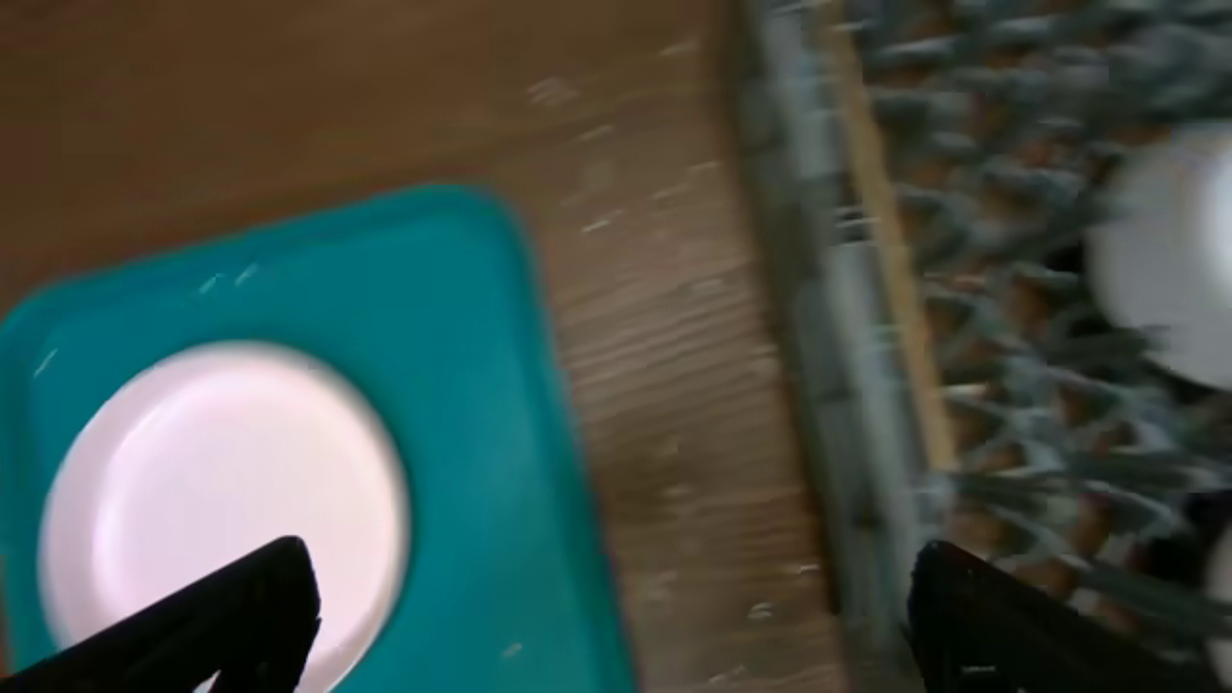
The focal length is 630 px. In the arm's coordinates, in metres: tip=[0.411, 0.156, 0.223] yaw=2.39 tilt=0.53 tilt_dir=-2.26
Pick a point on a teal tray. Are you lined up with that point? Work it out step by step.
Teal tray: at (382, 282)
Where the gripper would land: (629, 457)
Gap right in the image ~ -0.134 m
Gap up in the image ~ 0.092 m
Image right, in the arm's axes = (cos(yaw), sin(yaw)) = (cos(2.39), sin(2.39)) = (-0.731, 0.683)
Image up, in the arm's axes = (-sin(yaw), cos(yaw)) = (-0.683, -0.731)
Move = gap right * image right + gap up * image up = -0.134 * (-0.731, 0.683) + 0.092 * (-0.683, -0.731) = (0.035, -0.159) m
Goal = tip + move = (0.411, 0.156) + (0.035, -0.159) = (0.446, -0.003) m
Length of the move = sqrt(0.035**2 + (-0.159)**2) = 0.163 m
Lined up (within 0.02 m)? 0.163 >= 0.02, so no
